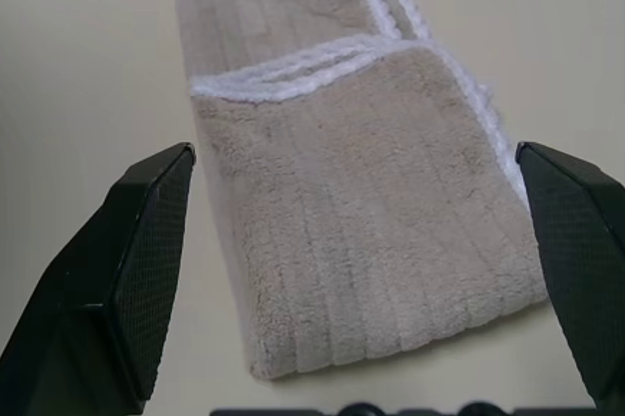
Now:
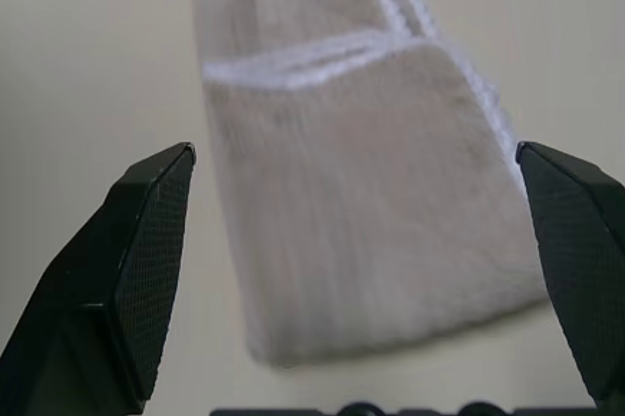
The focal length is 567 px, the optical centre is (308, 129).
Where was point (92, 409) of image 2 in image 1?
on the gripper
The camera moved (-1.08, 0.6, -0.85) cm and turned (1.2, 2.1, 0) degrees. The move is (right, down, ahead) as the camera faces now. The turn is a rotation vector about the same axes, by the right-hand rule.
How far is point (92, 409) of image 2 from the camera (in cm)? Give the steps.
In image 1: it moves with the camera, so can't triangulate
Estimated depth: about 7.8 cm
